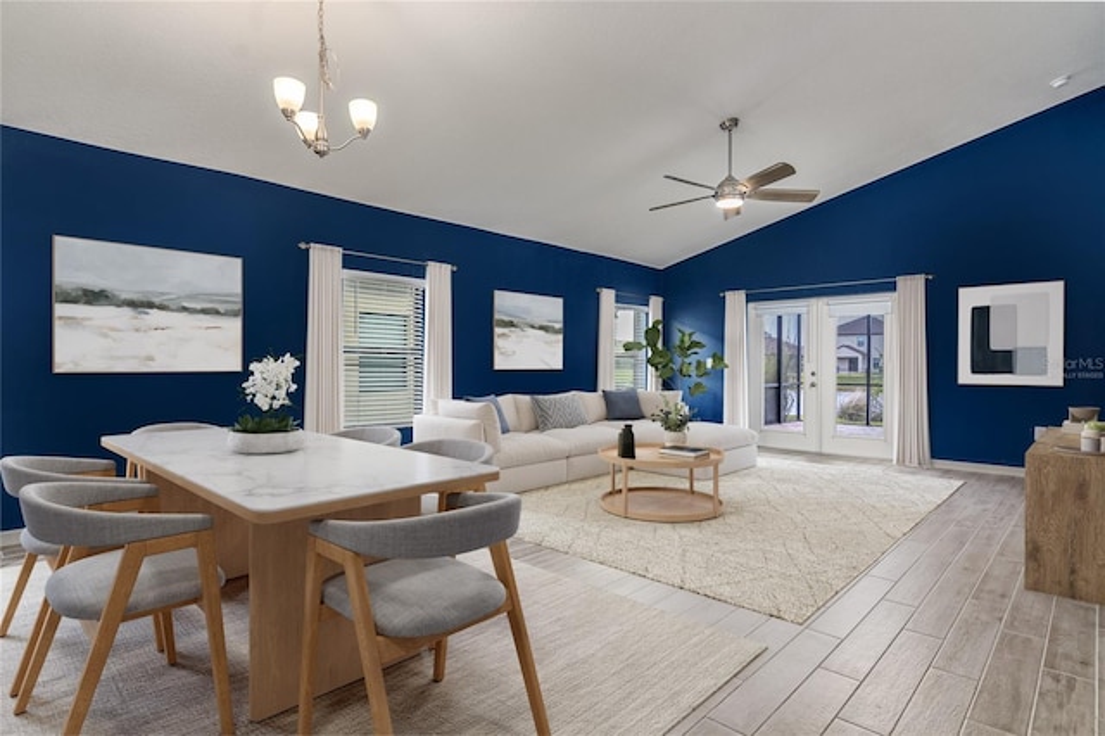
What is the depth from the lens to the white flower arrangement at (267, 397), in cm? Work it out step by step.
Edge pixels: (266, 355), (266, 433)
Real span across the line of sight: about 32.7 cm
Apparent span = 433 - 355 = 78 px
Focal length: about 570 px
Depth = focal length * real span / apparent span = 570 * 32.7 / 78 = 239.0 cm
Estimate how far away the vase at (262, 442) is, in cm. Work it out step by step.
Edge pixels: (228, 443), (304, 441)
Real span across the line of sight: about 30.8 cm
Apparent span = sqrt((304 - 228)^2 + (443 - 441)^2) = 76 px
Depth = focal length * real span / apparent span = 570 * 30.8 / 76 = 231.0 cm
